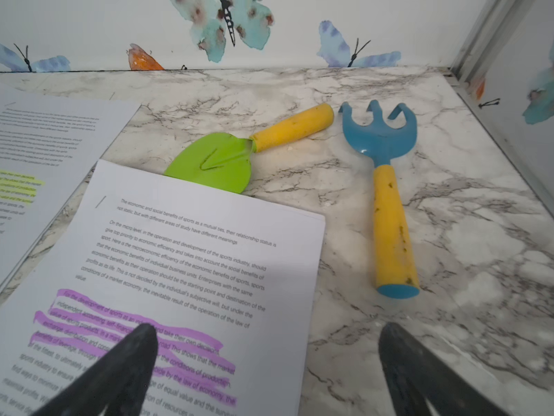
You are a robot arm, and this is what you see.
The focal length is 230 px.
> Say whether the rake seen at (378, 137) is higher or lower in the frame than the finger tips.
higher
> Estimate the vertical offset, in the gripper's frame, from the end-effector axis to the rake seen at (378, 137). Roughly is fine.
4 centimetres up
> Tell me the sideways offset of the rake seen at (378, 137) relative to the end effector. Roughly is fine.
11 centimetres right
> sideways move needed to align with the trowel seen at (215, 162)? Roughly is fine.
4 centimetres left
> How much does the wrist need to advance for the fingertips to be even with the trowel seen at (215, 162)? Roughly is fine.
14 centimetres
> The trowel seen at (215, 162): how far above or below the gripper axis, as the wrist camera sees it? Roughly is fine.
3 centimetres up
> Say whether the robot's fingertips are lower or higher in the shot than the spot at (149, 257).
lower
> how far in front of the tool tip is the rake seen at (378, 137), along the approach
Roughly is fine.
17 centimetres
